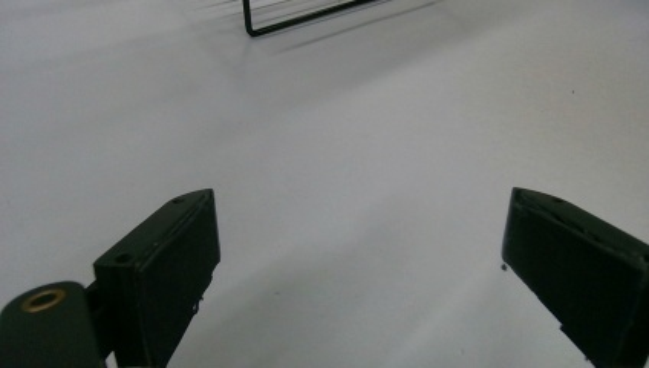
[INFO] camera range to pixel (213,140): 17.2 centimeters
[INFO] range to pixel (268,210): 15.1 centimeters
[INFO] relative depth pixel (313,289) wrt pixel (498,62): -11.4 centimeters
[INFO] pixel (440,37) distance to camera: 25.8 centimeters
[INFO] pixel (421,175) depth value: 17.2 centimeters
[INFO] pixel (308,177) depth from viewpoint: 16.5 centimeters
